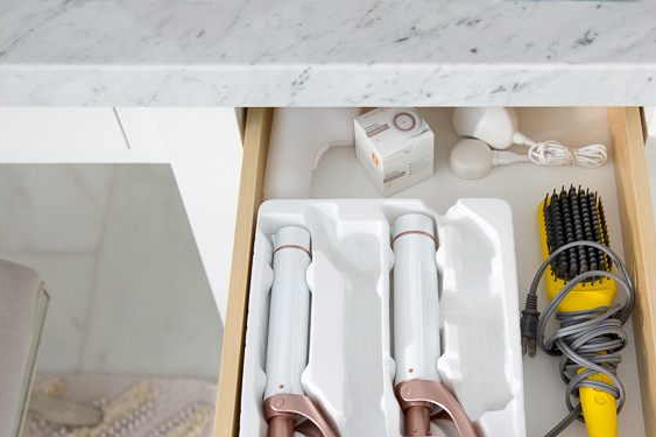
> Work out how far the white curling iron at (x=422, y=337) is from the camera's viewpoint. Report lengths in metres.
Its depth is about 1.059 metres.
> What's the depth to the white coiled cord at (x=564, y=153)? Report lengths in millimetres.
Somewhere near 1199 millimetres.
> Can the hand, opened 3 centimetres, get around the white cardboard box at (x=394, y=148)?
Nope
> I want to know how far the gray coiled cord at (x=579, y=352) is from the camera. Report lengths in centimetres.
Maybe 108.3 centimetres.
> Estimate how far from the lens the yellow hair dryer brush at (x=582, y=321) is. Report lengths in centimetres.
Maybe 109.5 centimetres.
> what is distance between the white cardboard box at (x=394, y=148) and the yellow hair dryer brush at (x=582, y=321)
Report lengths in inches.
Just about 9.8 inches.
